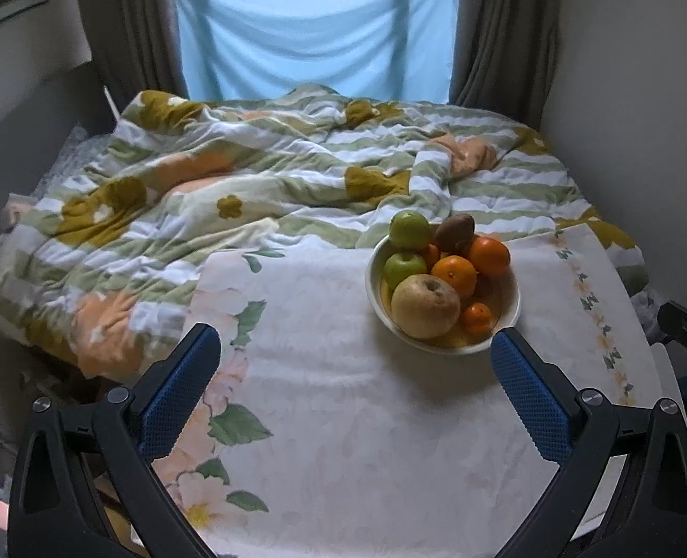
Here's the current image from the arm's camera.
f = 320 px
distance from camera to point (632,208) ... 0.705 m
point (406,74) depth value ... 1.287 m
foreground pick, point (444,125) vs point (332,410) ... point (332,410)
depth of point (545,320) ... 0.368 m
